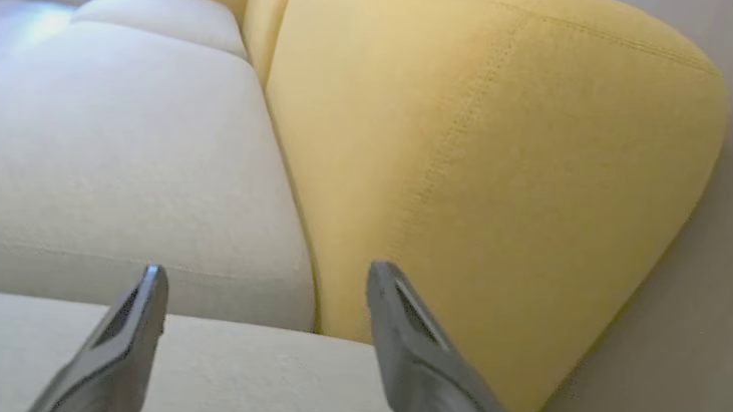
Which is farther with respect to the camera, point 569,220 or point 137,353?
point 569,220

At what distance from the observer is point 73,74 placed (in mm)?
804

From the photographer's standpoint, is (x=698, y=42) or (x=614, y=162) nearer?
(x=614, y=162)

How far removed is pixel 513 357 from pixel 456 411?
0.562 m

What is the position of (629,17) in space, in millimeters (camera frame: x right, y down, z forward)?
(227, -165, 498)

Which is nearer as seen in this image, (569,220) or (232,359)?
(232,359)

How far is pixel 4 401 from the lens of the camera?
24.2 centimetres

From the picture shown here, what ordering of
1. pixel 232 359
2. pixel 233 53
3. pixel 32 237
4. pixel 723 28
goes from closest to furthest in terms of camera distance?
pixel 232 359 < pixel 32 237 < pixel 723 28 < pixel 233 53

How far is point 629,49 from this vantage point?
477mm

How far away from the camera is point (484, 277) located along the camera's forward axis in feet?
1.736

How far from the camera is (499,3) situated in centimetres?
49.2

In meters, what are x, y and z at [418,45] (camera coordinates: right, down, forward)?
(0.050, -0.164, 0.541)

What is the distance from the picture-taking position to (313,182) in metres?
0.734

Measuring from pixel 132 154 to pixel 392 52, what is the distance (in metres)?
0.343

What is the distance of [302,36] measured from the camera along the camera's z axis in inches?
43.38

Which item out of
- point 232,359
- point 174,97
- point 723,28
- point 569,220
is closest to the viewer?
point 232,359

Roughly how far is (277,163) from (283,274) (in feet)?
0.944

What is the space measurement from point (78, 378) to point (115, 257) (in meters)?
0.447

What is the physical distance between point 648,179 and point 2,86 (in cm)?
83.7

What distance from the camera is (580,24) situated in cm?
47.0

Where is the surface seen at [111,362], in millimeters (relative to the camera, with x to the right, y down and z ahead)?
(-41, 25, 73)

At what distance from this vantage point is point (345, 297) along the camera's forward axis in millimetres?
561

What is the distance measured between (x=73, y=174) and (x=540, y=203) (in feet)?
1.617
